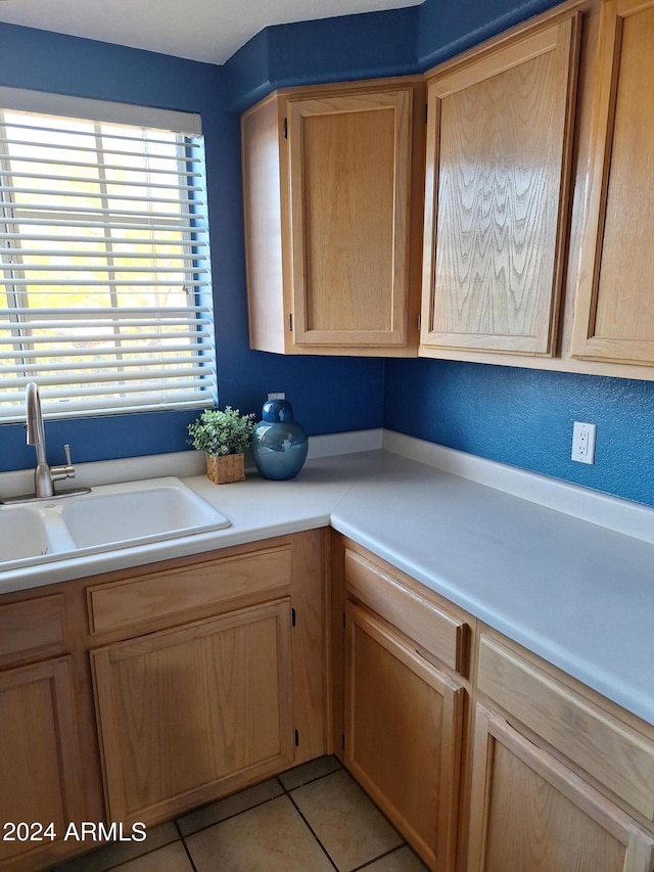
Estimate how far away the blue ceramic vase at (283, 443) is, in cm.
201.6
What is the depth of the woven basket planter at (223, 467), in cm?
203.1
